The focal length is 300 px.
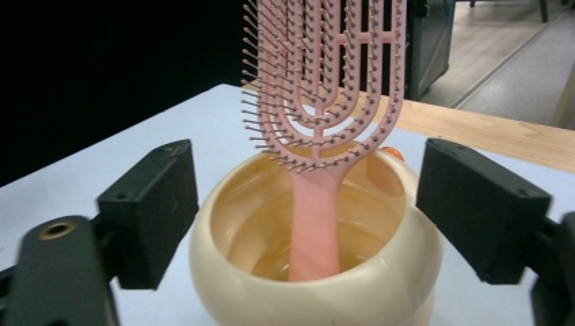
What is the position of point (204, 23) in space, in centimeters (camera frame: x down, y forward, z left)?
(-30.6, 64.6, 18.2)

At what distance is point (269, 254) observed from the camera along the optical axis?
0.177 m

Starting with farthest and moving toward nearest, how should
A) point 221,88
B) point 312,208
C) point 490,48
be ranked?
1. point 490,48
2. point 221,88
3. point 312,208

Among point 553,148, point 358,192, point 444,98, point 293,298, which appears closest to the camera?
point 293,298

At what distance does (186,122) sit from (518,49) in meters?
2.565

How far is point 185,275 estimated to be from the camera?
221mm

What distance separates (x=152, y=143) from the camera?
1.344 feet

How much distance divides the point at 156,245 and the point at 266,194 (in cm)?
9.4

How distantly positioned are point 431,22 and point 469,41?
114.7 cm

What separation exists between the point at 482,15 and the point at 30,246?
378.3 cm

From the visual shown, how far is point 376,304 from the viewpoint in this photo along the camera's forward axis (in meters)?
0.093

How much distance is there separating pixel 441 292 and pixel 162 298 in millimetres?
186

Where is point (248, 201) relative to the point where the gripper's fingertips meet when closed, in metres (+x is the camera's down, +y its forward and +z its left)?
(0.014, 0.044, 0.029)

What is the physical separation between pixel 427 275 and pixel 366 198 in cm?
6.4

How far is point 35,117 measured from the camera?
49.1 centimetres

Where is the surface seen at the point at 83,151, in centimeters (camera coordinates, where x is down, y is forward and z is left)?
(-1.6, 42.9, 29.8)

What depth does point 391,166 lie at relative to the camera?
0.125 meters

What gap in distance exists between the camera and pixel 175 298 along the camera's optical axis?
207mm

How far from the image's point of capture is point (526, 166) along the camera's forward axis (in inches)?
9.61

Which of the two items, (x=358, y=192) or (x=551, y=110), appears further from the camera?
(x=551, y=110)

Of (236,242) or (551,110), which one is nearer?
(236,242)

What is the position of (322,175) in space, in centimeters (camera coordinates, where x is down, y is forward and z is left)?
(0.6, 13.1, -1.6)

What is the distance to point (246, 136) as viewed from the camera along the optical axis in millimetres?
377

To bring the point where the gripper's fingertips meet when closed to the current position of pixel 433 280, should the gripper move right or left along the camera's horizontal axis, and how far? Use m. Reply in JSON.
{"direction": "right", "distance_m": 0.043}

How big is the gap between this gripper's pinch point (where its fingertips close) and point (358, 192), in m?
0.060

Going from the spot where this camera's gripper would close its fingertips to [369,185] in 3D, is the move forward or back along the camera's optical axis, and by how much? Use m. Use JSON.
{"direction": "forward", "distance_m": 0.043}
